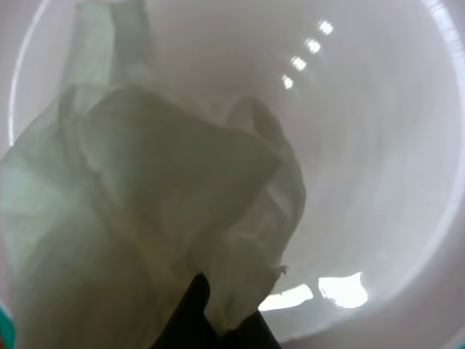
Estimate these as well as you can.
Relative to the end effector, the plate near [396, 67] falls on the right.
The forward offset of the plate from the gripper's fingertips along the tool axis is 37 mm.
Viewed through the wrist-mounted camera, the plate is displaced vertically from the gripper's boresight by 55 mm up.
